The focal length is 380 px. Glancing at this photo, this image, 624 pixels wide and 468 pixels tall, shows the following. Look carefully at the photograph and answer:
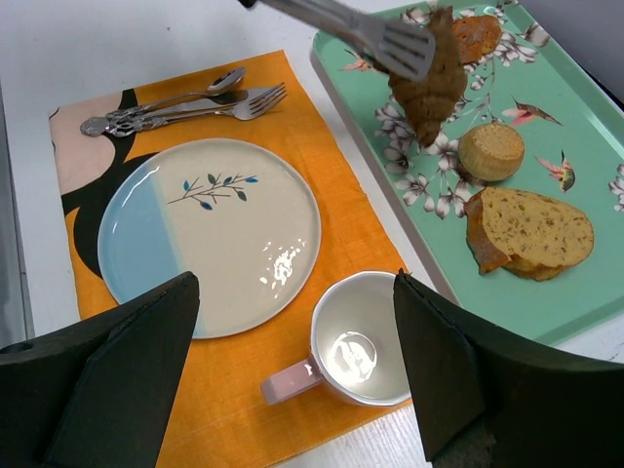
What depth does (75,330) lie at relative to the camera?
0.09m

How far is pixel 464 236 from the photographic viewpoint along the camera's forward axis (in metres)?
0.38

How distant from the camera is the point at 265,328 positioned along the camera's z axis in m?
0.33

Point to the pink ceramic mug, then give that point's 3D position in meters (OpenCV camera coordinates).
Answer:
(355, 356), at (0.036, 0.097, 0.318)

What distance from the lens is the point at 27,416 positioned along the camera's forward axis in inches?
2.34

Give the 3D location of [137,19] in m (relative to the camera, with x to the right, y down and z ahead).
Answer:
(-0.232, -0.292, 0.502)

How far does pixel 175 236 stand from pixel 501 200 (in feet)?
1.05

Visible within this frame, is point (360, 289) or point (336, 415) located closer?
point (360, 289)

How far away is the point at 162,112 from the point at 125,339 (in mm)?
399

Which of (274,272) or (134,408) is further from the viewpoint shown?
(274,272)

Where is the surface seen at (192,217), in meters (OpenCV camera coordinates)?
(-0.117, -0.021, 0.372)

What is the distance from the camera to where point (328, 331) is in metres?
0.31

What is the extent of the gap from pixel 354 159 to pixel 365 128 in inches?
1.81

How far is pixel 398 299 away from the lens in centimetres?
14.1

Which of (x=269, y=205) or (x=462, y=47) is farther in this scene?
(x=462, y=47)

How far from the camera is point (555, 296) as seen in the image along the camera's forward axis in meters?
0.36

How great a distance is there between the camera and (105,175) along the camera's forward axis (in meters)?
0.39

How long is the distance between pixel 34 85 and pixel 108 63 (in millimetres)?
87
